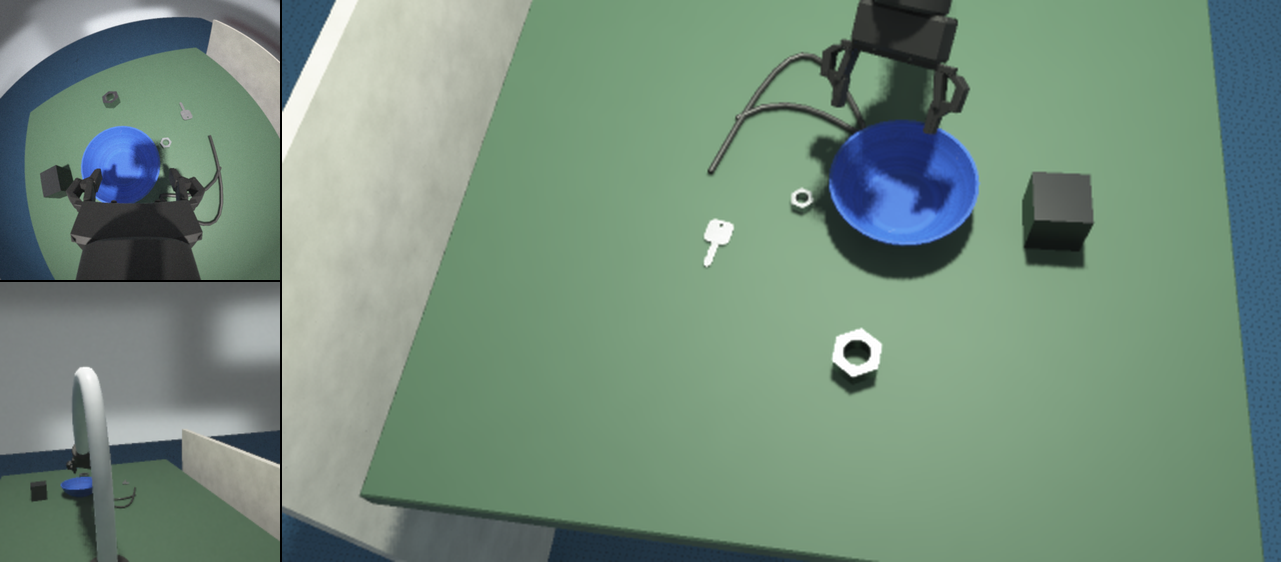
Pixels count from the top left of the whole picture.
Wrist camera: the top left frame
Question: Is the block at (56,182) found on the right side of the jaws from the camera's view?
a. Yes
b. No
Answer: b.

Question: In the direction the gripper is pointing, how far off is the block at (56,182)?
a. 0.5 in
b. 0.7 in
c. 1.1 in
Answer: c.

